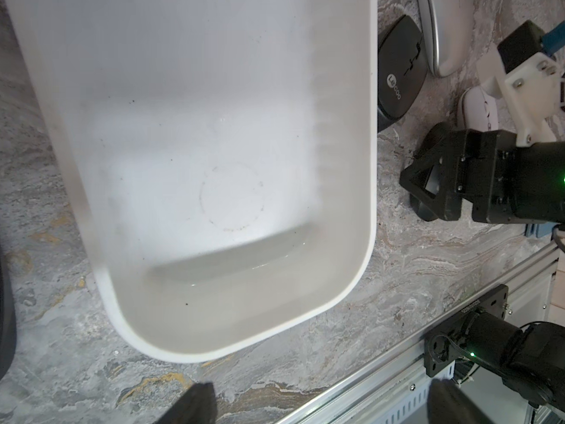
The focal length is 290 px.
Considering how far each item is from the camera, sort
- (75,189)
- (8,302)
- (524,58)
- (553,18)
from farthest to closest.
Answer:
(553,18) > (524,58) > (8,302) > (75,189)

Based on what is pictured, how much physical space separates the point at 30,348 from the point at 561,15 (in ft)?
2.092

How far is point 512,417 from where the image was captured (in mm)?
584

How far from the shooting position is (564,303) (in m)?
0.540

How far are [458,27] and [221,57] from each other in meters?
0.218

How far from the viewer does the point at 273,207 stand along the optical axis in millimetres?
231

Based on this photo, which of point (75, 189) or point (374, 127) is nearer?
point (75, 189)

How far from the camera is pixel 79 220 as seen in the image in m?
0.128

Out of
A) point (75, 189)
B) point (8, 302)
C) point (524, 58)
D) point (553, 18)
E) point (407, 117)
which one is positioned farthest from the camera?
point (553, 18)

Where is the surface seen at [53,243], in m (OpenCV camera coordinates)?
(-0.128, 0.017, 0.184)

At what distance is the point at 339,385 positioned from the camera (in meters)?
0.309

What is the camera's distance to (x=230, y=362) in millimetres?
246

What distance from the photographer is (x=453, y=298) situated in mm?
378

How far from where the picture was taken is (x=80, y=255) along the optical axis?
0.190m

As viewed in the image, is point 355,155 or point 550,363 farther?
point 550,363

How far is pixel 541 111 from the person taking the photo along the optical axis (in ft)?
0.688

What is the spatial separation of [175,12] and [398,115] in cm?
16.9

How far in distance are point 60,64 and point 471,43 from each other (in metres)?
0.353

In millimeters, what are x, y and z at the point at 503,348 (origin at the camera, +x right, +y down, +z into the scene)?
(291, 168, 339)

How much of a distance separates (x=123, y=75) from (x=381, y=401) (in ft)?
1.331

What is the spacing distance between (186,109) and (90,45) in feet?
0.168

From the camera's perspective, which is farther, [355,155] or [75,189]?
[355,155]

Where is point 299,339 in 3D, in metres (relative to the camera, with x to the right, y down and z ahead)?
(0.017, 0.114, 0.272)
